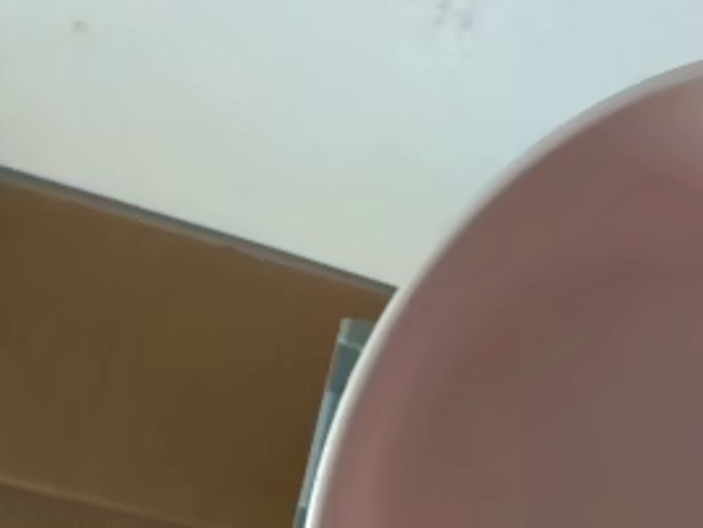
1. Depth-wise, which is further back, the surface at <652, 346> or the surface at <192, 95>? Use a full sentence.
Of the surface at <652, 346> and the surface at <192, 95>, the one sitting further away is the surface at <192, 95>.
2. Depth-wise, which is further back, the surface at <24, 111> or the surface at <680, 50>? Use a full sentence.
Of the surface at <24, 111> and the surface at <680, 50>, the one sitting further away is the surface at <24, 111>.
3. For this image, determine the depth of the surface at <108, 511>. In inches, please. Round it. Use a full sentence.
The depth of the surface at <108, 511> is 23 inches.
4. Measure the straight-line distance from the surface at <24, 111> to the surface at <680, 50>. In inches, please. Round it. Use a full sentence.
The segment joining the surface at <24, 111> and the surface at <680, 50> has a length of 15 inches.
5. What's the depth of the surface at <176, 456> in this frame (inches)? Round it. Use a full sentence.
In camera coordinates, the surface at <176, 456> has a depth of 24 inches.
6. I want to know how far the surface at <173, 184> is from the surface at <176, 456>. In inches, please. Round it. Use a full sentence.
A string stretched from the surface at <173, 184> to the surface at <176, 456> would measure 8 inches.
